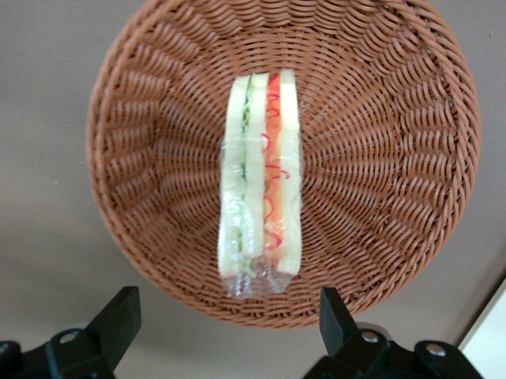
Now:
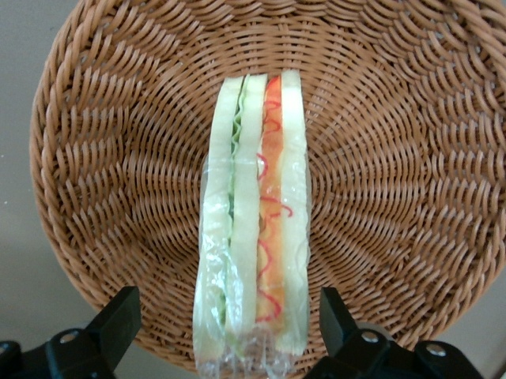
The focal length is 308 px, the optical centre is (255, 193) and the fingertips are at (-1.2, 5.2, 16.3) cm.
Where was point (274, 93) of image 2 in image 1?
[274, 88]
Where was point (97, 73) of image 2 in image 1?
[138, 75]
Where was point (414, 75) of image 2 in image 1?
[386, 71]
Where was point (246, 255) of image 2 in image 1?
[255, 204]
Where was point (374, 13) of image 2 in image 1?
[351, 24]
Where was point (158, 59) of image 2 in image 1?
[182, 62]
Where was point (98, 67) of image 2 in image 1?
[139, 70]
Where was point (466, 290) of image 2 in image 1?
[430, 243]
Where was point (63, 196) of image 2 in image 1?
[110, 171]
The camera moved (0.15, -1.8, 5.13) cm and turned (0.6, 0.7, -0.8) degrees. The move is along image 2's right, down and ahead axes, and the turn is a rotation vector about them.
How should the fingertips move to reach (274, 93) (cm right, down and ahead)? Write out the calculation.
Match in image 1: (274, 88)
Lens distortion: small
Corrected for the turn = (274, 88) rotated by (-0.6, -0.7, 0.8) degrees = (272, 92)
Shift in x = 272 - 274 = -2 px, too small to triangulate
Estimated depth ≈ 16.2 cm
Right of the camera = (x - centre x) × depth / focal length = (274 - 255) × 16.2 / 308 = 1.0 cm
Down from the camera = (y - centre y) × depth / focal length = (93 - 193) × 16.2 / 308 = -5.3 cm
Offset = (right, down, depth) - fingertips = (1.0, -5.3, 16.2) - (-1.2, 5.2, 16.3) = (2.2, -10.5, -0.1) cm
If I closed now, would that point be between the fingertips? no
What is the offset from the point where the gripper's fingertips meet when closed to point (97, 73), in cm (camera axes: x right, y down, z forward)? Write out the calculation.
Match in image 1: (138, 75)
Lens distortion: small
Corrected for the turn = (138, 75) rotated by (-0.6, -0.7, 0.8) degrees = (136, 76)
Shift in x = 136 - 97 = 39 px
Pixels from centre = 136 - 255 = -119 px
Depth = (focal length × move right - pixels from centre × move ahead) / shift = (308 × 0.15 - (-119) × 5.13) / 39 = (46.2 - (-610.47)) / 39 = 656.67 / 39 = 16.8 cm
Right of the camera = (x - centre x) × depth / focal length = (97 - 255) × 16.8 / 308 = -8.6 cm
Down from the camera = (y - centre y) × depth / focal length = (73 - 193) × 16.8 / 308 = -6.5 cm
Offset = (right, down, depth) - fingertips = (-8.6, -6.5, 16.8) - (-1.2, 5.2, 16.3) = (-7.4, -11.7, 0.5) cm
If I closed now, would that point be between the fingertips? no
